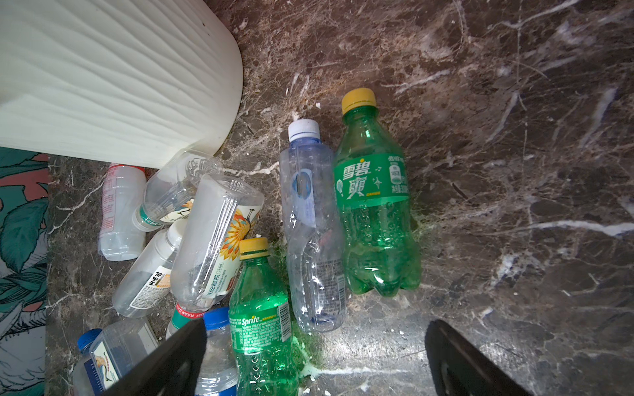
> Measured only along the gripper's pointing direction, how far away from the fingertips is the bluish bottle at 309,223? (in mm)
Approx. 106 millimetres.
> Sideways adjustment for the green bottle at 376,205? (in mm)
45 millimetres right to line up with the green bottle at 376,205.
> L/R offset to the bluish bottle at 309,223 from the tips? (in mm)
6 millimetres left, approximately.
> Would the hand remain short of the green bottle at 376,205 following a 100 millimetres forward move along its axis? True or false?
False
